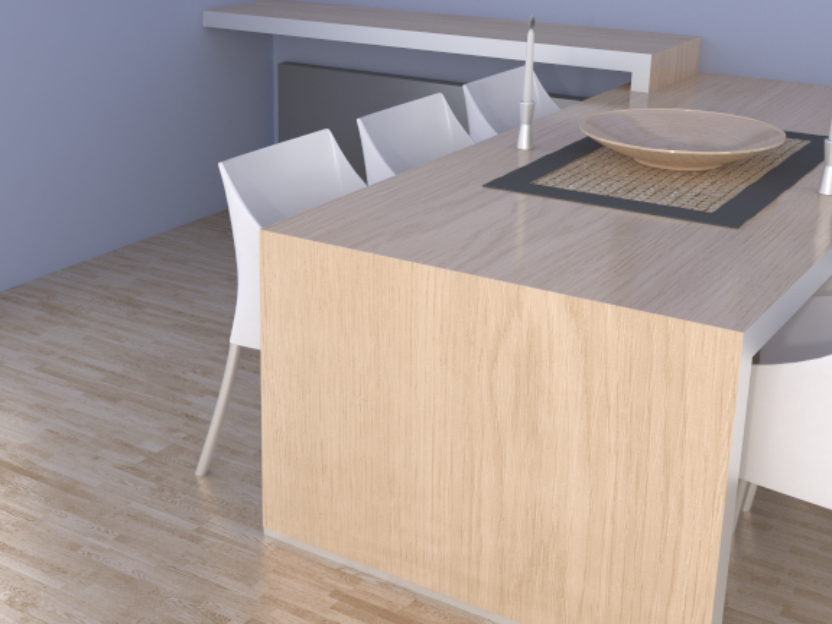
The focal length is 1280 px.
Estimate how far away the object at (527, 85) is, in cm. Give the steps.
Opposite edges: (533, 19), (524, 150)
True size ~ 33.9 cm
Apparent size = sqrt((533 - 524)**2 + (150 - 19)**2) = 131 px
Depth = focal length * true size / apparent size = 1280 * 33.9 / 131 = 331.2 cm
